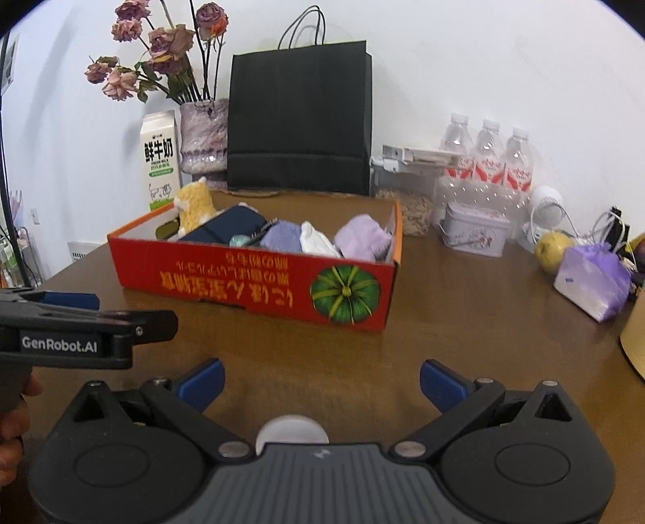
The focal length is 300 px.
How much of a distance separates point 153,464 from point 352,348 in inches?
8.26

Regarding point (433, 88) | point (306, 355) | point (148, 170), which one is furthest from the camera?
point (148, 170)

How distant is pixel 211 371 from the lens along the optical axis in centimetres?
11.3

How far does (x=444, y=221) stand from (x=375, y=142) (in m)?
0.206

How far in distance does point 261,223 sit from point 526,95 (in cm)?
54.5

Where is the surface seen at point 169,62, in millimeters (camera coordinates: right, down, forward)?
(-259, -383, 344)

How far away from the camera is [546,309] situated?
0.982 ft

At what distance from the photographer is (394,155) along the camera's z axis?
428mm

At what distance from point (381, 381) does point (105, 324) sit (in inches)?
7.28

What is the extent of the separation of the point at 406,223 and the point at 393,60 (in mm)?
324

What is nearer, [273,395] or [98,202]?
[273,395]

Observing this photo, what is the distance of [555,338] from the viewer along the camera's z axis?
25.1 cm

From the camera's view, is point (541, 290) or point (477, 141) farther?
point (477, 141)

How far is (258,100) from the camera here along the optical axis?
1.422ft

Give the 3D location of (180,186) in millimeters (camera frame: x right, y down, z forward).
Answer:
(-288, -211, 530)

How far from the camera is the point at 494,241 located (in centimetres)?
42.1

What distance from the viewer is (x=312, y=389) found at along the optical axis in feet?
0.681

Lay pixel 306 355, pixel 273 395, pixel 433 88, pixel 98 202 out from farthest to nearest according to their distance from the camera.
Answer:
1. pixel 98 202
2. pixel 433 88
3. pixel 306 355
4. pixel 273 395

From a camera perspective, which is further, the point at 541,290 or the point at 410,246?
the point at 410,246

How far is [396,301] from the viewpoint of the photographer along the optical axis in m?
0.311

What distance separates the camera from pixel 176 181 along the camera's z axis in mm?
512

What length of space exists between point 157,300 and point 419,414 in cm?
28.6

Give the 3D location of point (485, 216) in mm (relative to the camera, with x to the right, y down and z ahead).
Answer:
(257, -118, 416)
